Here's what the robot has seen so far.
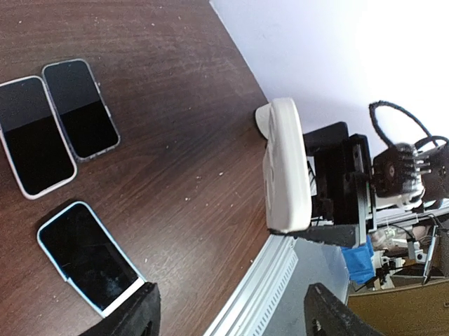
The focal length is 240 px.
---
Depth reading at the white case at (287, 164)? 0.114 m
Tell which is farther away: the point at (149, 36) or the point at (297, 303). the point at (297, 303)
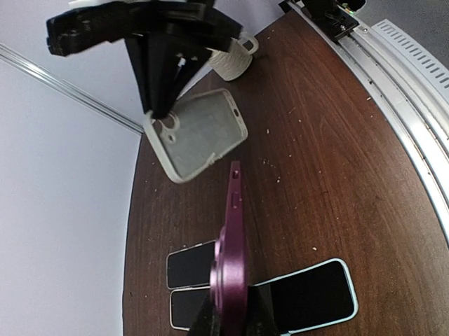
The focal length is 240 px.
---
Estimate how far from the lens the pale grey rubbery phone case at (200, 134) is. 0.236 m
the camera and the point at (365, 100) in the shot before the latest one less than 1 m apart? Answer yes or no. yes
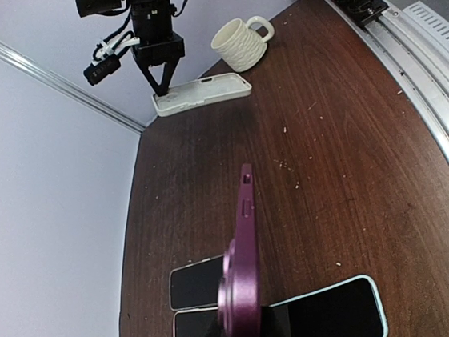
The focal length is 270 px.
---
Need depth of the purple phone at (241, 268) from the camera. 0.071 m
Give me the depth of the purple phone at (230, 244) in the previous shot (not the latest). 0.075 m
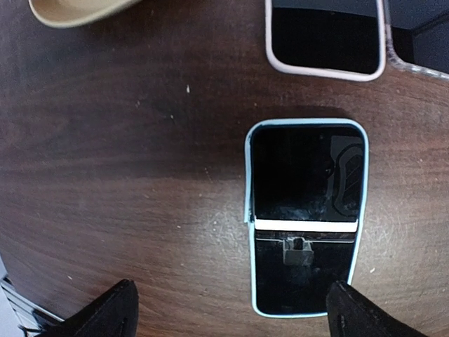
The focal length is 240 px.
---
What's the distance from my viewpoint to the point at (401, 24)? 0.106 m
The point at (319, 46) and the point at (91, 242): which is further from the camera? the point at (91, 242)
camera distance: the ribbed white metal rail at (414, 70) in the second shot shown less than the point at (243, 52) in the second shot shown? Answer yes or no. yes
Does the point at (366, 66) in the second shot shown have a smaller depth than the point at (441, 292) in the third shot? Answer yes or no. no
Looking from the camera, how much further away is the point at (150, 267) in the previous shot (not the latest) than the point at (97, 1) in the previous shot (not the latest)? 0.268 m
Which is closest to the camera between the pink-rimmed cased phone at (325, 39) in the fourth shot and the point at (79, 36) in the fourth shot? the pink-rimmed cased phone at (325, 39) in the fourth shot
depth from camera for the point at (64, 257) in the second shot 0.500 m
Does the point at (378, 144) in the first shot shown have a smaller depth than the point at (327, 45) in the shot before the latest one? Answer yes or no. no
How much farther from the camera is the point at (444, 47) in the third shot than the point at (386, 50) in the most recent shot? 0.135 m
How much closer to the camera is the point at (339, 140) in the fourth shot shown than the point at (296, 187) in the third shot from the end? 0.201 m
